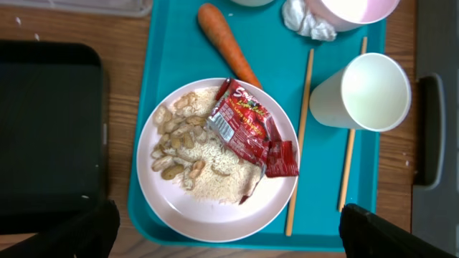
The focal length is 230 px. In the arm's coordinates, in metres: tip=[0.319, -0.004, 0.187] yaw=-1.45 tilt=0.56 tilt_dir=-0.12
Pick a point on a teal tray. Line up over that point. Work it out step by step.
Teal tray: at (183, 61)
Going straight down, the gripper lands at: (207, 171)
Error right in the picture ≈ -0.030 m
Error up in the picture ≈ 0.133 m
Picture right, in the arm's axes = (cos(yaw), sin(yaw)) = (cos(-1.45), sin(-1.45)) = (0.121, -0.993)
Picture up, in the arm's axes = (-sin(yaw), cos(yaw)) = (0.993, 0.121)
Move = error right × picture right + error up × picture up = -0.030 × (0.121, -0.993) + 0.133 × (0.993, 0.121) = (0.128, 0.046) m
New position = tip + move = (0.319, -0.004) + (0.128, 0.046) = (0.447, 0.042) m
Distance to move = √(0.128² + 0.046²) = 0.136 m
Lined up before the move (within 0.02 m)? 0.136 ≥ 0.02, so no
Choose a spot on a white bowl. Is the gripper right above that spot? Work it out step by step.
White bowl: at (209, 221)
Going straight down, the gripper lands at: (207, 171)
Error right in the picture ≈ 0.004 m
Error up in the picture ≈ -0.059 m
Picture right, in the arm's axes = (cos(yaw), sin(yaw)) = (cos(-1.45), sin(-1.45)) = (0.121, -0.993)
Picture up, in the arm's axes = (-sin(yaw), cos(yaw)) = (0.993, 0.121)
Move = error right × picture right + error up × picture up = 0.004 × (0.121, -0.993) + (-0.059) × (0.993, 0.121) = (-0.058, -0.011) m
New position = tip + move = (0.319, -0.004) + (-0.058, -0.011) = (0.261, -0.015) m
Distance to move = √((-0.058)² + (-0.011)²) = 0.059 m
Lined up (within 0.02 m)? 0.059 ≥ 0.02, so no
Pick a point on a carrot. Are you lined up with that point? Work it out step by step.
Carrot: at (211, 18)
Going straight down, the gripper lands at: (207, 171)
Error right in the picture ≈ 0.001 m
Error up in the picture ≈ 0.175 m
Picture right, in the arm's axes = (cos(yaw), sin(yaw)) = (cos(-1.45), sin(-1.45)) = (0.121, -0.993)
Picture up, in the arm's axes = (-sin(yaw), cos(yaw)) = (0.993, 0.121)
Move = error right × picture right + error up × picture up = 0.001 × (0.121, -0.993) + 0.175 × (0.993, 0.121) = (0.174, 0.020) m
New position = tip + move = (0.319, -0.004) + (0.174, 0.020) = (0.493, 0.016) m
Distance to move = √(0.174² + 0.020²) = 0.175 m
Lined up (within 0.02 m)? 0.175 ≥ 0.02, so no
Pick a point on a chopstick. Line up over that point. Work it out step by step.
Chopstick: at (289, 228)
Going straight down, the gripper lands at: (207, 171)
Error right in the picture ≈ 0.103 m
Error up in the picture ≈ -0.072 m
Picture right, in the arm's axes = (cos(yaw), sin(yaw)) = (cos(-1.45), sin(-1.45)) = (0.121, -0.993)
Picture up, in the arm's axes = (-sin(yaw), cos(yaw)) = (0.993, 0.121)
Move = error right × picture right + error up × picture up = 0.103 × (0.121, -0.993) + (-0.072) × (0.993, 0.121) = (-0.059, -0.111) m
New position = tip + move = (0.319, -0.004) + (-0.059, -0.111) = (0.260, -0.115) m
Distance to move = √((-0.059)² + (-0.111)²) = 0.126 m
Lined up before the move (within 0.02 m)? 0.126 ≥ 0.02, so no
